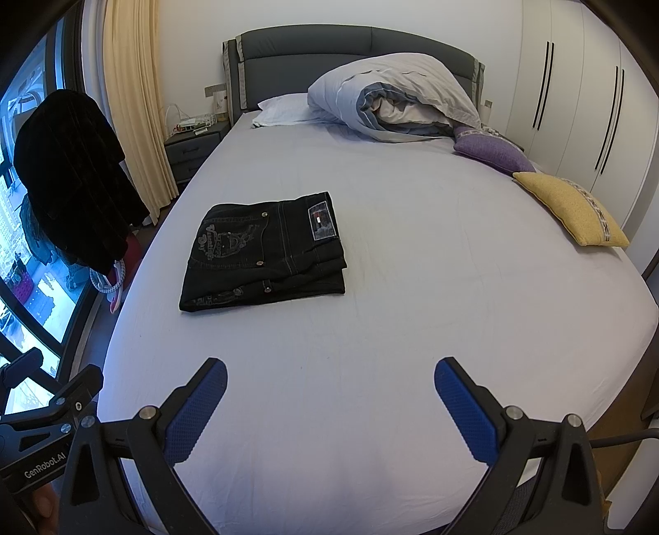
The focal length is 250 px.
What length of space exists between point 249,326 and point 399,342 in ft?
0.666

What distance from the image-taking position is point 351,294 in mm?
371

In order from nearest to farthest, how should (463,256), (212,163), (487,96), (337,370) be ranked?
(337,370) → (463,256) → (212,163) → (487,96)

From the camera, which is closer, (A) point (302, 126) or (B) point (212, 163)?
(B) point (212, 163)

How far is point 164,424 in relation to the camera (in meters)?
0.061

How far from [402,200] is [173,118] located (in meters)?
1.863

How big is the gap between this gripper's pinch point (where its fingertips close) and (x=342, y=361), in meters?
0.183

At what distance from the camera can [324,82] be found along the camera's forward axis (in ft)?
2.766

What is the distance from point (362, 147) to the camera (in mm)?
781

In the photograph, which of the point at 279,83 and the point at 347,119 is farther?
the point at 279,83

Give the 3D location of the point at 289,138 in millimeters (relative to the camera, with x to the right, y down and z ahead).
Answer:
(-154, -556, 845)

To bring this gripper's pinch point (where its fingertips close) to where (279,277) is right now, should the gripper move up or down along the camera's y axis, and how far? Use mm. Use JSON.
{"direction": "up", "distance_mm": 47}

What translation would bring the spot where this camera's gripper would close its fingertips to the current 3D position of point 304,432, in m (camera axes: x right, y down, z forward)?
(-0.029, 0.126, 0.114)

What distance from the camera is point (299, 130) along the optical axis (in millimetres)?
928

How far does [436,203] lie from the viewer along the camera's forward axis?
1.798ft

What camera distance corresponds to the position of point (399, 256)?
42.4 cm

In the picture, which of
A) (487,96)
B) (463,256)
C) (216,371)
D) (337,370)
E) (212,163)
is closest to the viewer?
(216,371)

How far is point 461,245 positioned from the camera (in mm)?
450

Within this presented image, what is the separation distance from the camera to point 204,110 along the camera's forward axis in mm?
1348

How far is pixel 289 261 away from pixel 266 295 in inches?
2.46

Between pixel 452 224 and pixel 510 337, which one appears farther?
pixel 452 224

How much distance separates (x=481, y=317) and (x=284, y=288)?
0.992 feet

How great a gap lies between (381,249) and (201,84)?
1845 millimetres

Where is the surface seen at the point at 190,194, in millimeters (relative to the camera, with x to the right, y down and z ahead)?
(-370, -239, 573)

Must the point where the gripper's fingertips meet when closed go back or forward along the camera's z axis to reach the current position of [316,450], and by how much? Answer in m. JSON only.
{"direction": "forward", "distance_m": 0.101}

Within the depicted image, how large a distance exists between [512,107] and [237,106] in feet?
7.532

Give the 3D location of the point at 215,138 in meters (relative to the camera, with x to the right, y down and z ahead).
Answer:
(-0.699, -0.896, 1.245)
